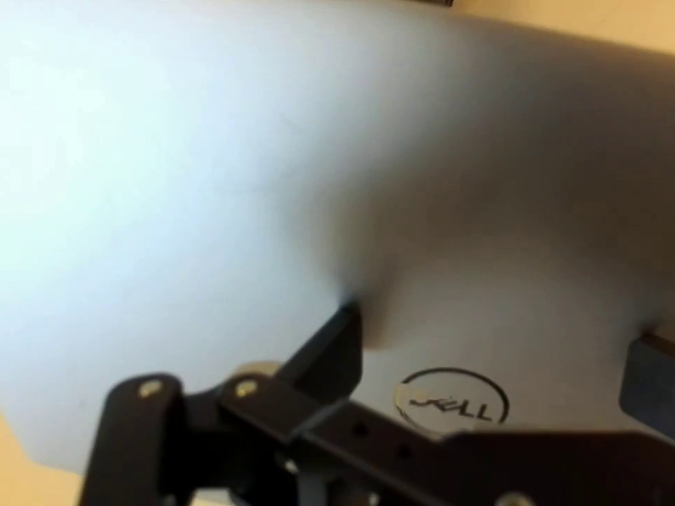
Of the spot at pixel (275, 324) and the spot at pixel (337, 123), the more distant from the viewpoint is the spot at pixel (275, 324).
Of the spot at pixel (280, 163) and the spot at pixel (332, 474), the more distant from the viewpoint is the spot at pixel (280, 163).
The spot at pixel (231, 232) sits fourteen centimetres from the camera.
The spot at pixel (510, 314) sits fourteen centimetres from the camera.
